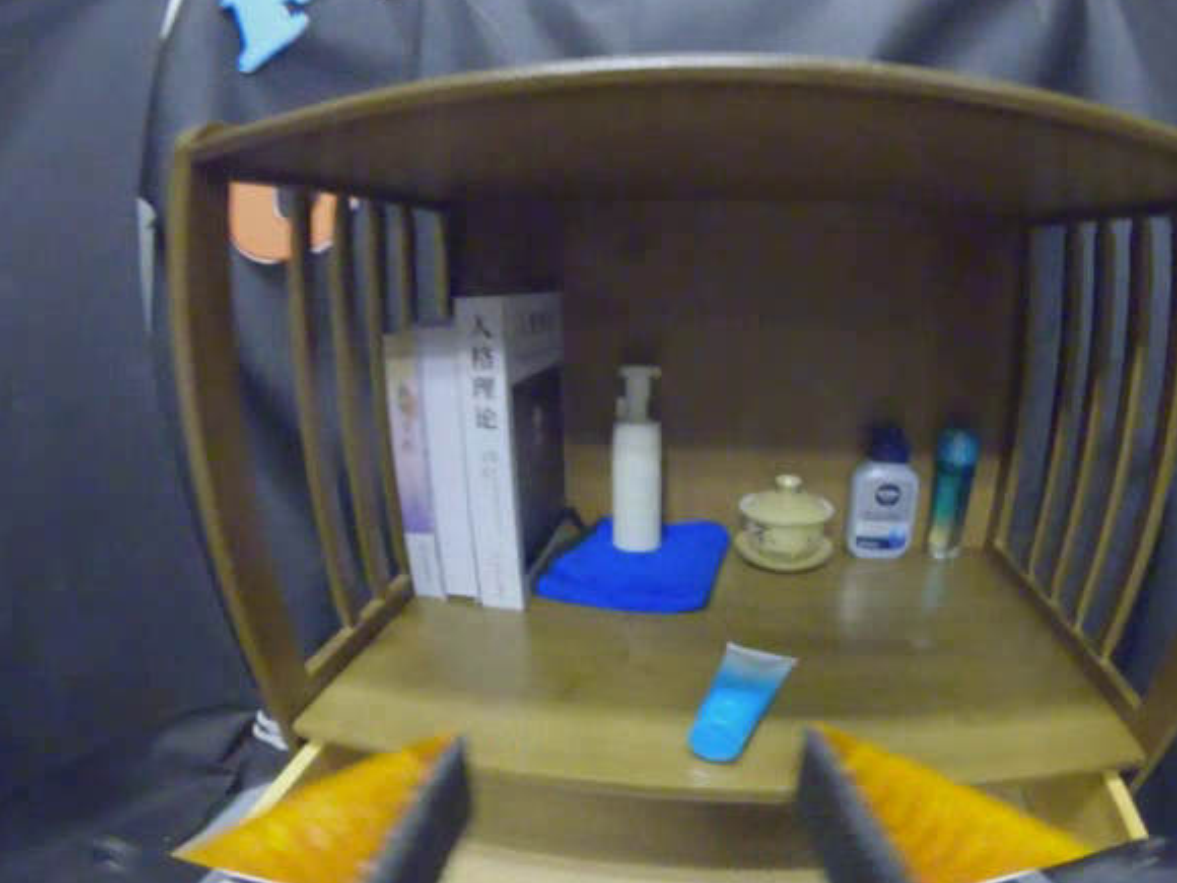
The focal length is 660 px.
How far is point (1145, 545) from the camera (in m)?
0.326
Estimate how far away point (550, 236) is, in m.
0.554
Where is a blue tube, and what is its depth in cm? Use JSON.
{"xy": [751, 672], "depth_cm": 39.6}
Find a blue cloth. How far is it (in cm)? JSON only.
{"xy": [660, 581], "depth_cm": 52.7}
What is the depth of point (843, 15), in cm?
54.3
